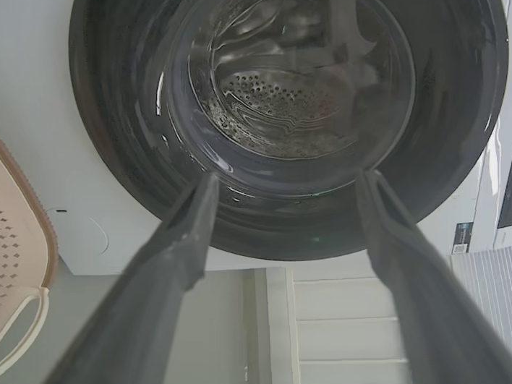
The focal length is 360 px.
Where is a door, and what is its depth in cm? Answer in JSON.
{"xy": [123, 53], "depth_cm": 39.8}
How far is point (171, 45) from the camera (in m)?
0.43
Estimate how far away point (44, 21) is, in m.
0.40
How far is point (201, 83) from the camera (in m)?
0.49
